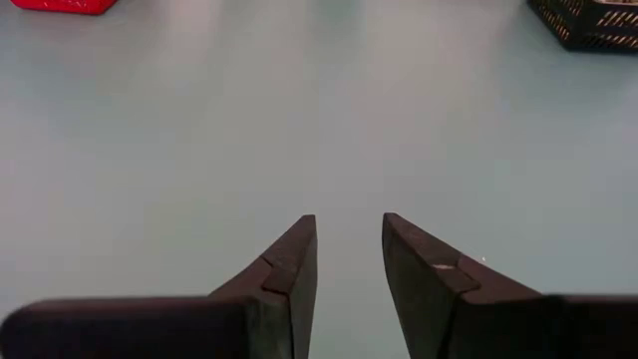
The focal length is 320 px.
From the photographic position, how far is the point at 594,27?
0.31 metres

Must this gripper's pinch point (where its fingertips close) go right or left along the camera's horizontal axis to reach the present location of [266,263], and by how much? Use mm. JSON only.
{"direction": "left", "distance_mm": 22}

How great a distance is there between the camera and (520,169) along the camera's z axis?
0.758 feet

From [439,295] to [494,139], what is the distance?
22.2 centimetres

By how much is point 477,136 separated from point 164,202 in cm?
23.0

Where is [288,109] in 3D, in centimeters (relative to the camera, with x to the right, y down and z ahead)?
(-2.4, -5.8, 26.3)

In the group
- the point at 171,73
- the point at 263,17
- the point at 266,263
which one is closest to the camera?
the point at 266,263

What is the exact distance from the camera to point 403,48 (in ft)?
1.07

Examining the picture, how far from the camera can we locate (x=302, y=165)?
226 millimetres

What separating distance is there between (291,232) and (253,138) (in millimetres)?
163

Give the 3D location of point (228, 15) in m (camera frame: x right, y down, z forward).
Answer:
(-0.099, -0.184, 0.358)

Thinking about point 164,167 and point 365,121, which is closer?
point 164,167

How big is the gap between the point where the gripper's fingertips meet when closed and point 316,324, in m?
0.07

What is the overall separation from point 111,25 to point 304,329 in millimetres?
387

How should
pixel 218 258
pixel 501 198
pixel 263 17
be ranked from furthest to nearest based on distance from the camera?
1. pixel 263 17
2. pixel 501 198
3. pixel 218 258

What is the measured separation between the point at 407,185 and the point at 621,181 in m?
0.16

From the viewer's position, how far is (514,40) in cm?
34.6

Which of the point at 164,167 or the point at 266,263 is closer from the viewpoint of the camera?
the point at 266,263

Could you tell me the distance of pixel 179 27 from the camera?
338mm

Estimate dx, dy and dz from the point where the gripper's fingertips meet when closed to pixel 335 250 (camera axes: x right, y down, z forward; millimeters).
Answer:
(-1, 22, 77)

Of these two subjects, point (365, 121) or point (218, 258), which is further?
point (365, 121)

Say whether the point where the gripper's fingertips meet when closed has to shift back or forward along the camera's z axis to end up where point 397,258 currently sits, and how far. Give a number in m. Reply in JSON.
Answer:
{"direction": "back", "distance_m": 0.020}

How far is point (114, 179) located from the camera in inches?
8.37

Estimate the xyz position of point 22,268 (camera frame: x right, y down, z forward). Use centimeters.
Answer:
(-15.9, 4.7, 17.3)

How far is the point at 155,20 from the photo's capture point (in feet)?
1.13

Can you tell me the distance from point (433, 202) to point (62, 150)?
259 mm

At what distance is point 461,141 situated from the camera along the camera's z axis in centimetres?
24.6
